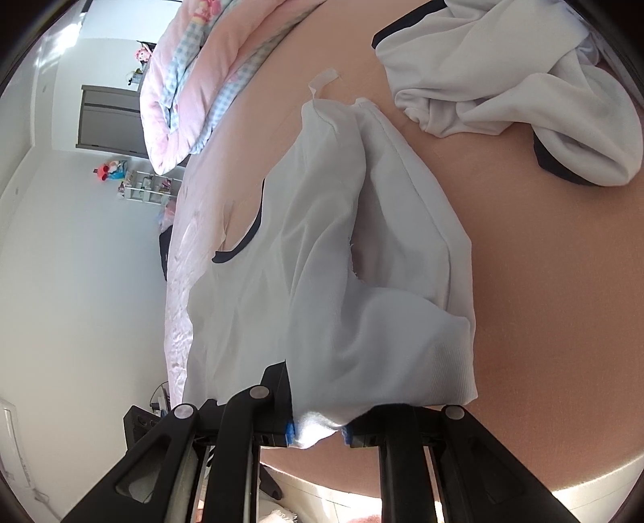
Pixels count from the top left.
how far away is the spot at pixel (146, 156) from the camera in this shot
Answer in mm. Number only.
2154
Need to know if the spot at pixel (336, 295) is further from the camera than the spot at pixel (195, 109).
no
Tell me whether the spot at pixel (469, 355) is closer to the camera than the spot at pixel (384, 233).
yes
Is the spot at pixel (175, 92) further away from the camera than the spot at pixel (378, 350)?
yes
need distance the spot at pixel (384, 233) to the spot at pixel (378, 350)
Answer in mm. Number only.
52
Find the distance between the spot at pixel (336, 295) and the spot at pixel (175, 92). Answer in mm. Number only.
897
